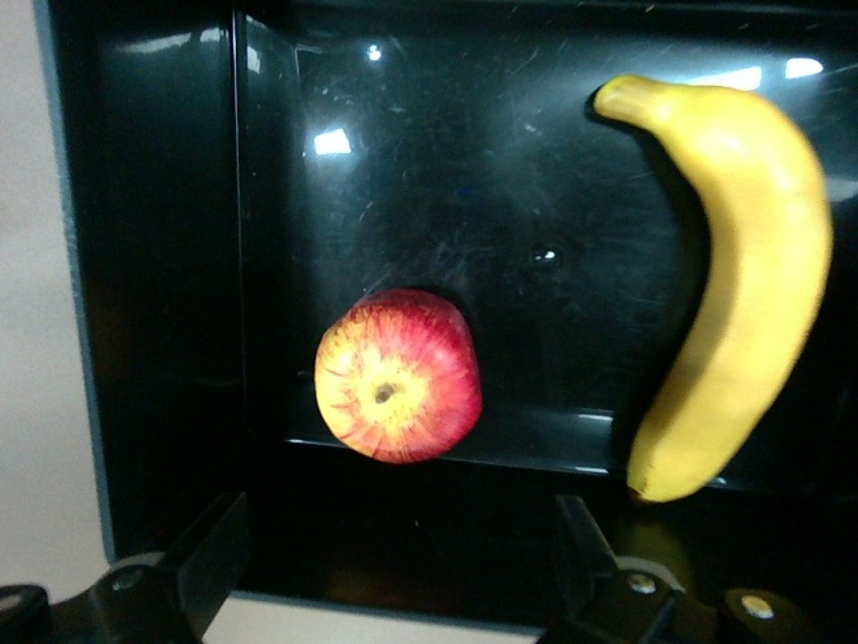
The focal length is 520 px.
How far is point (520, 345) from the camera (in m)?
0.257
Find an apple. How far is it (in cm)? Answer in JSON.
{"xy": [397, 376], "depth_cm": 19.8}
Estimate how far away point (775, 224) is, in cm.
19.5
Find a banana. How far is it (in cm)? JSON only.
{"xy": [731, 283], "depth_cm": 20.9}
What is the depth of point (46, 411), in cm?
29.8
